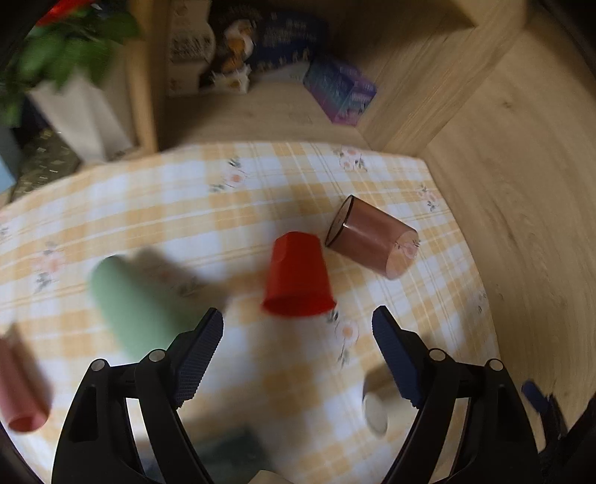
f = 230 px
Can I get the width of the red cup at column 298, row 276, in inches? 2.1 in
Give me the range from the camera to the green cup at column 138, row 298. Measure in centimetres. 13.0 cm
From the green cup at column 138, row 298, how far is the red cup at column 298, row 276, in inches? 4.9 in
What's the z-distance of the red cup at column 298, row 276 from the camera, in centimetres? 18.2 cm
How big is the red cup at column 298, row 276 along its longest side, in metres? 0.082 m
